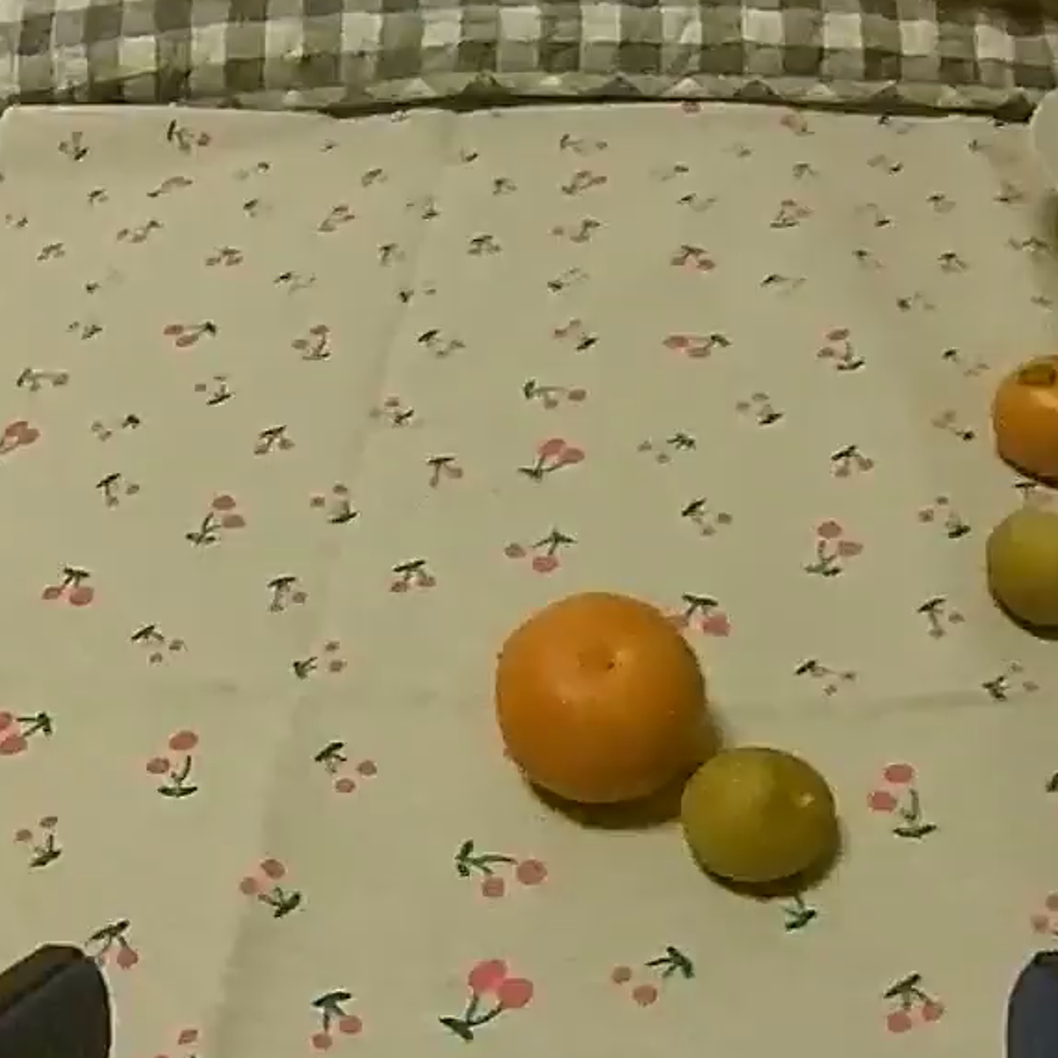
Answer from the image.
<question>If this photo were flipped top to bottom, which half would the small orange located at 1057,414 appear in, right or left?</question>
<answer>right</answer>
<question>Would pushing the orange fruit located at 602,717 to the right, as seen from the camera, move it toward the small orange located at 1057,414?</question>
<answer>yes</answer>
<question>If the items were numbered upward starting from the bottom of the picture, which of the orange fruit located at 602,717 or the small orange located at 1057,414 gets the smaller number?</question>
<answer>the orange fruit</answer>
